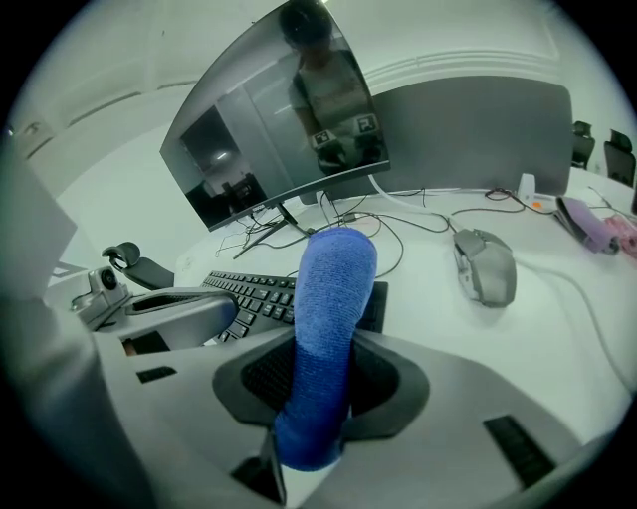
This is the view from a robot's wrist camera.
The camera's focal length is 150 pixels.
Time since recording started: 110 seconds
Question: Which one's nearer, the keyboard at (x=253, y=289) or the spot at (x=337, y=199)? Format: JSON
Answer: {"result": "keyboard at (x=253, y=289)"}

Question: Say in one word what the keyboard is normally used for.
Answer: Typing

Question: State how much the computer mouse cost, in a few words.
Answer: Can't tell from the photo

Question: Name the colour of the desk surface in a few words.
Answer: White

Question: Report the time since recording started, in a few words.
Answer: 110 seconds

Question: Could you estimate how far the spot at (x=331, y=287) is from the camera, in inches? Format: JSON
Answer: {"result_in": 3.6}

